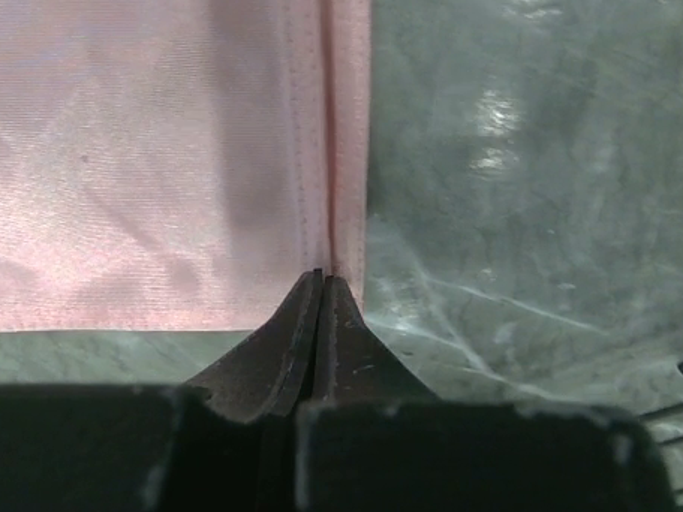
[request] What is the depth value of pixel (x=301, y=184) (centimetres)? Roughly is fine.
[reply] 14 centimetres
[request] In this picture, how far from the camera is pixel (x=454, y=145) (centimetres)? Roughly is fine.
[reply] 13 centimetres
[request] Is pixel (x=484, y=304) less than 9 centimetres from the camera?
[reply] no
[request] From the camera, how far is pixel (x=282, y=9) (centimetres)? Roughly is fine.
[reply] 11 centimetres
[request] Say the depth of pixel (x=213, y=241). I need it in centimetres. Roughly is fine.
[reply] 15 centimetres
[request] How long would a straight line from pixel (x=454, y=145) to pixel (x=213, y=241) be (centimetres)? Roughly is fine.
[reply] 7 centimetres
